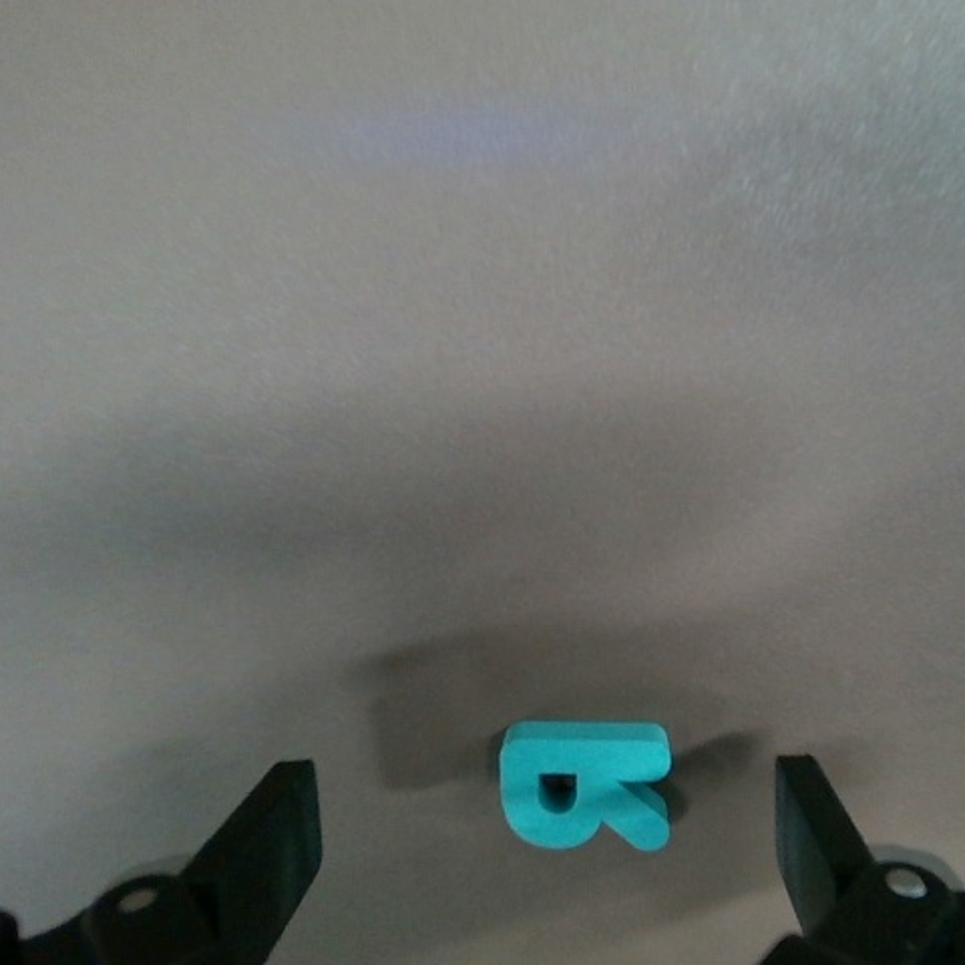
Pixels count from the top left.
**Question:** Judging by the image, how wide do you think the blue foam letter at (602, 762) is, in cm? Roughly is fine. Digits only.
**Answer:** 3

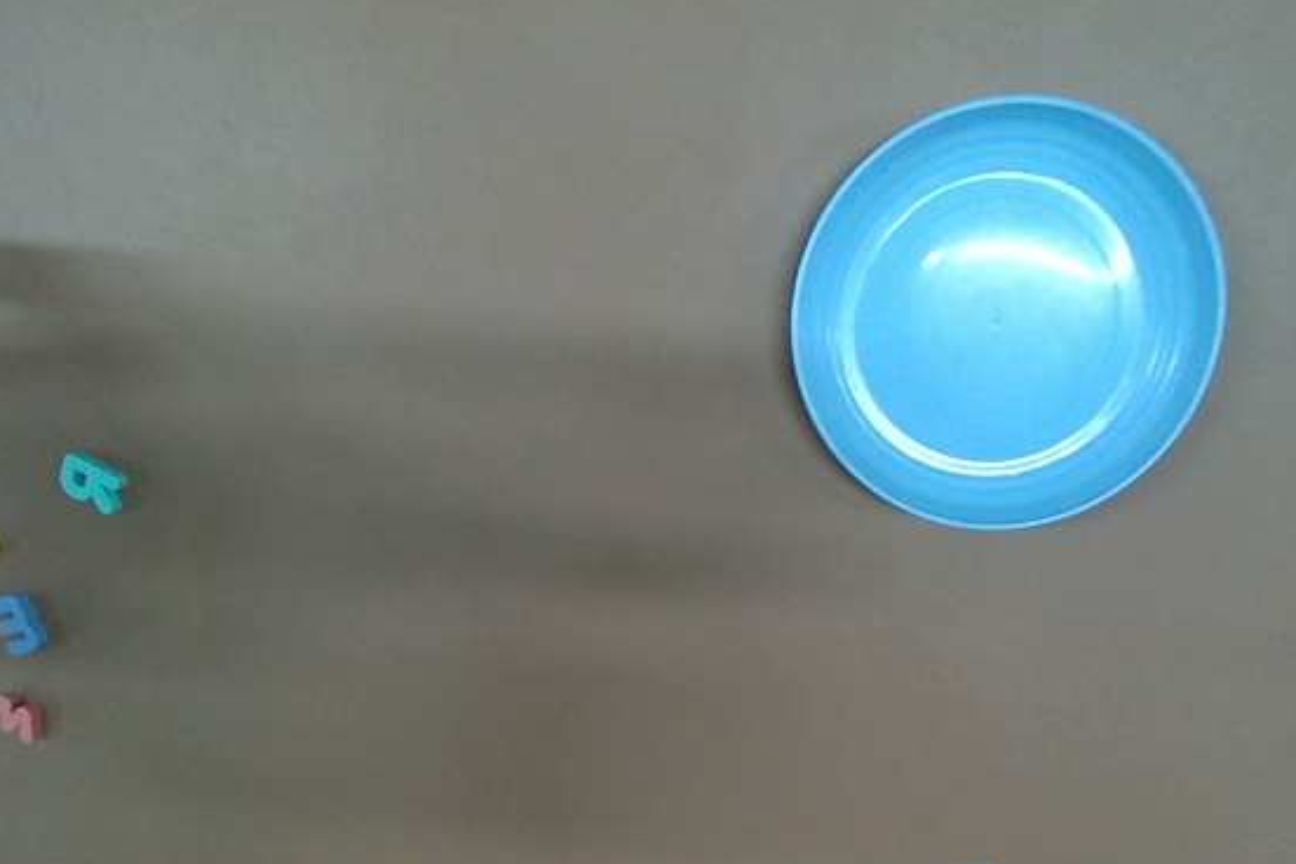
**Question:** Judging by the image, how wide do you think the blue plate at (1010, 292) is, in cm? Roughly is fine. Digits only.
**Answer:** 19

